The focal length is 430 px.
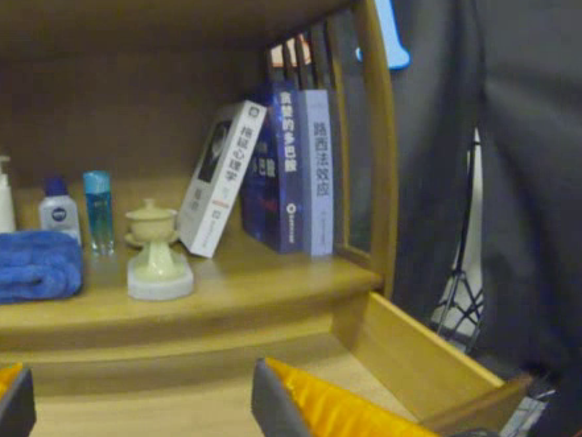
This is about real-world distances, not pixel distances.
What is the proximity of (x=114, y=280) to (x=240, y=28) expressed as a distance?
440 mm

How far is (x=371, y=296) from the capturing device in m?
0.502

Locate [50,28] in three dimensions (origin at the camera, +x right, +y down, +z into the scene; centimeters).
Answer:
(-28.3, -28.1, 43.3)

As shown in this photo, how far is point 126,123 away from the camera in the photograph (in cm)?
67.7

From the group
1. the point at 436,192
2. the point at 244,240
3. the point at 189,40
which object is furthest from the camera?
the point at 436,192

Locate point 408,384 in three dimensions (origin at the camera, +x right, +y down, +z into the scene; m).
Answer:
(0.139, 0.197, 0.423)

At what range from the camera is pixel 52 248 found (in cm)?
43.3

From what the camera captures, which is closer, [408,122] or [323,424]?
[323,424]

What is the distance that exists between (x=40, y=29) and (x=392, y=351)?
61.5 centimetres

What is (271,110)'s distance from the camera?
1.940 ft

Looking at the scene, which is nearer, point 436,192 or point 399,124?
point 399,124

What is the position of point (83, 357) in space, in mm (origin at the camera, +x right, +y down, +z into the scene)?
(-251, 209, 480)

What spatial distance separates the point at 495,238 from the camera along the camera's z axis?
4.018ft

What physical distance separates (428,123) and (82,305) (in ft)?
2.944

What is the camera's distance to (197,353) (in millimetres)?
539

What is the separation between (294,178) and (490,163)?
2.786ft

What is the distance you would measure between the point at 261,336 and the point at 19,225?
17.77 inches

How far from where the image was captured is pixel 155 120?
0.698m

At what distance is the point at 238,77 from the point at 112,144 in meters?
0.269

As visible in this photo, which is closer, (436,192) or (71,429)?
(71,429)

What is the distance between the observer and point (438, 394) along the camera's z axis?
0.374 m

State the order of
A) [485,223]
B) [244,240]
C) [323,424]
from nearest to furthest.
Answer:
[323,424] → [244,240] → [485,223]

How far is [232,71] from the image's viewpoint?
744mm
